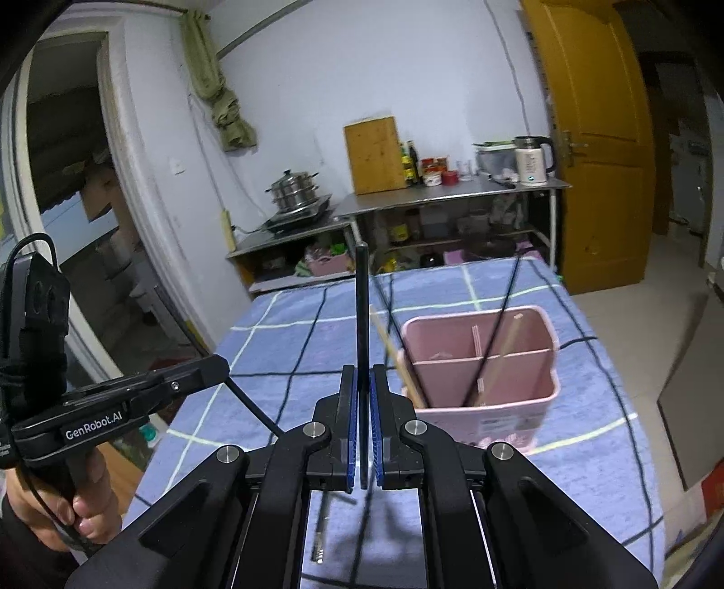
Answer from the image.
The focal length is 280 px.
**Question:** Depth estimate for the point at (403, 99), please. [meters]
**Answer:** I'd say 1.255 m.

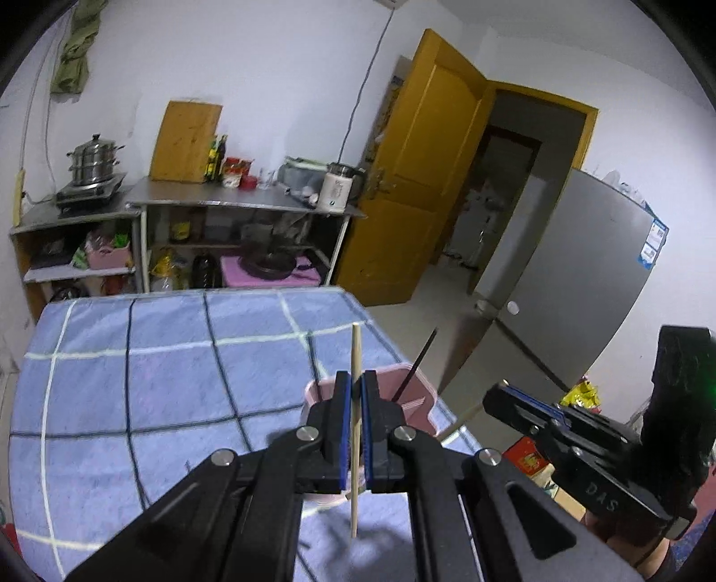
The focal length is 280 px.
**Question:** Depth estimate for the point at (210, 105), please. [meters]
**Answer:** I'd say 0.964 m.

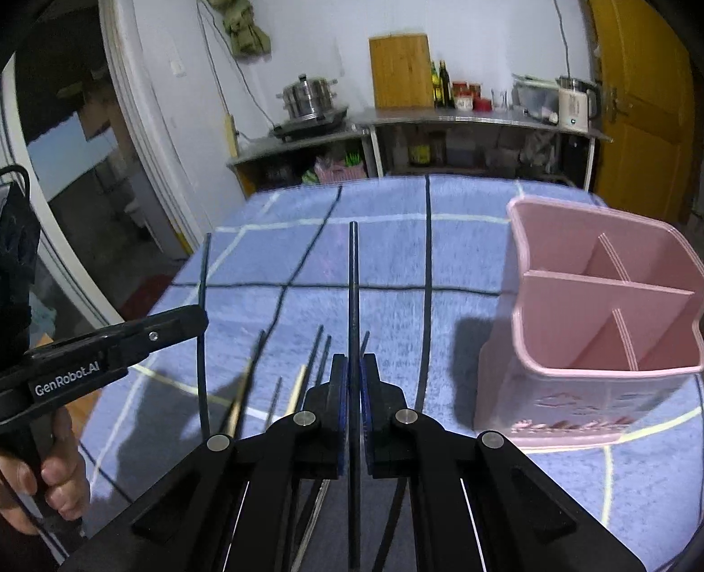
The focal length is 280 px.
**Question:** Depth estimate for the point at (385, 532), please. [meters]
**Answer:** I'd say 0.129 m.

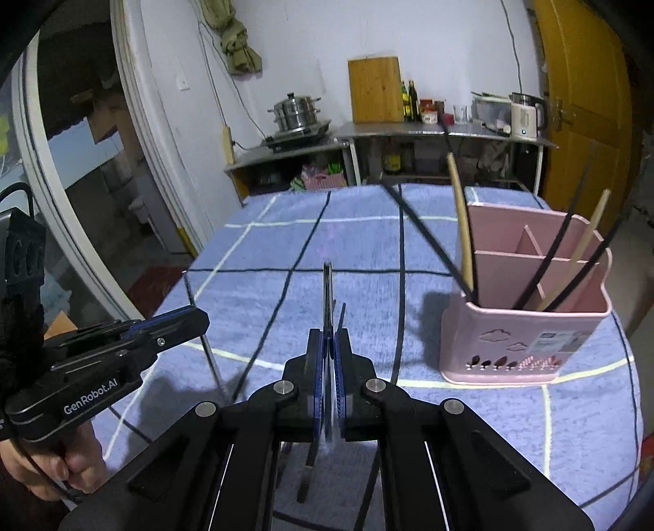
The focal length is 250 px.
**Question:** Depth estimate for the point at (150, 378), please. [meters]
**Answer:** I'd say 0.273 m.

